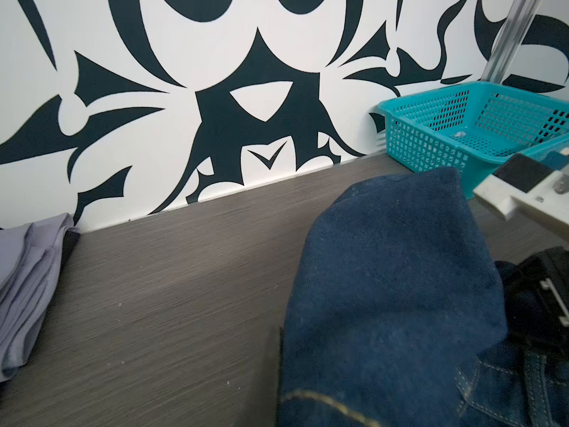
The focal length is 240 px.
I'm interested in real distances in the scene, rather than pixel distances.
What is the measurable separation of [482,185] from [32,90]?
0.541 metres

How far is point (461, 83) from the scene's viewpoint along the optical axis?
23.49 inches

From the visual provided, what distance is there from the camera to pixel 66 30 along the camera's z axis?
11.34 inches

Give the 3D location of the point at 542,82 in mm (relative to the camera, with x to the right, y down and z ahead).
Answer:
(581, -277, 533)

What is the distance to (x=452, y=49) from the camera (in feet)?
1.746

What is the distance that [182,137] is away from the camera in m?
0.414

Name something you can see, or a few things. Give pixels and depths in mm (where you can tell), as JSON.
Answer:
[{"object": "denim skirt", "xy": [393, 295]}, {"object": "teal basket", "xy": [479, 121], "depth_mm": 626}]

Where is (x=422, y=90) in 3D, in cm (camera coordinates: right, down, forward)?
(32.9, -27.5, 56.5)

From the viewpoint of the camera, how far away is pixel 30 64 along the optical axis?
0.963 feet

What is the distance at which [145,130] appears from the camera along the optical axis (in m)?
0.386

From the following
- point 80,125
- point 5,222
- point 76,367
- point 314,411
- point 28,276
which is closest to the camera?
point 314,411

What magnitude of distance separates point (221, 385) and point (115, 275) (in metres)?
0.219

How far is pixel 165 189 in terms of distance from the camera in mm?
454

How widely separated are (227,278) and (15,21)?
15.12 inches

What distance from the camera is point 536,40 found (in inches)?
20.57

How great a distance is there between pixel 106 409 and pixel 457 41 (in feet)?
2.720

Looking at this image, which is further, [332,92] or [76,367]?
[332,92]
